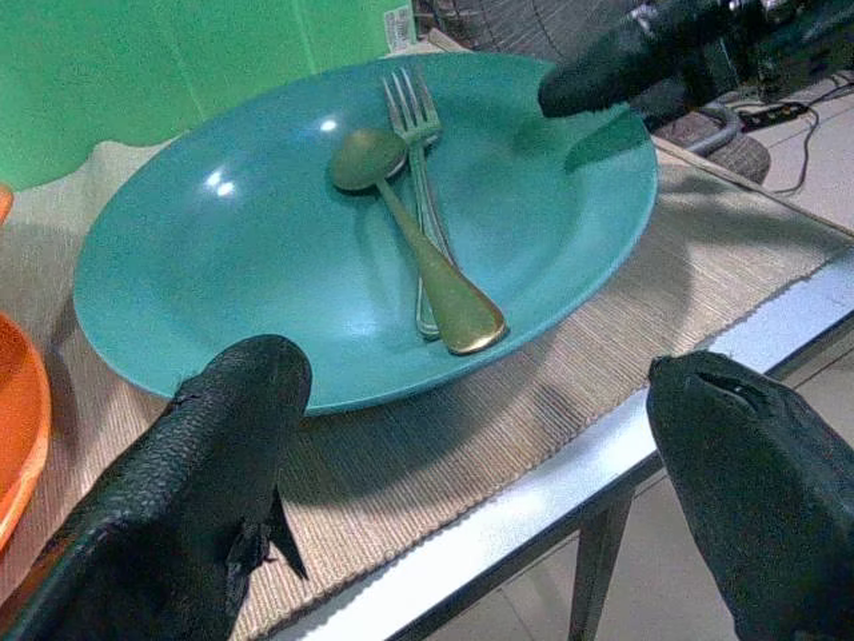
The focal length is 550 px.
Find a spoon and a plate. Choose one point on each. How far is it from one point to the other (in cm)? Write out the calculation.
Spoon: at (470, 321), depth: about 16.8 cm
Plate: at (230, 241), depth: about 23.9 cm
Difference in the image plane: about 10.7 cm
Depth difference = 23.9 - 16.8 = 7.1 cm
Straight-line distance = sqrt(difference in the image plane^2 + depth difference^2) = sqrt(10.7^2 + 7.1^2) = 12.8 cm
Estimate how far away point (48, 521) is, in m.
0.172
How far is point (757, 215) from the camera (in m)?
0.217
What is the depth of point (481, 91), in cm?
26.0
